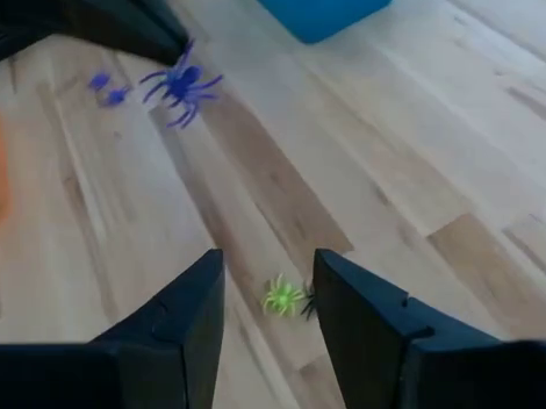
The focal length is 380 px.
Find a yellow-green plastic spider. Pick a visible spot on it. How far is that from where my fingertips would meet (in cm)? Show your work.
Where the fingertips would meet: at (275, 263), depth ~ 10.9 cm
Yellow-green plastic spider: at (284, 294), depth ~ 26.7 cm
Ahead = object depth - fingertip depth = 26.7 - 10.9 = 15.8 cm
Right of the fingertips ~ 2.1 cm
Down from the fingertips ~ 4.9 cm
Total distance = sqrt(ahead**2 + right**2 + down**2) = sqrt(15.8**2 + 2.1**2 + 4.9**2) = 16.7 cm
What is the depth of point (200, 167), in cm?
33.7
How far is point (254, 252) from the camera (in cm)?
28.7
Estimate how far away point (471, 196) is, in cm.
27.0
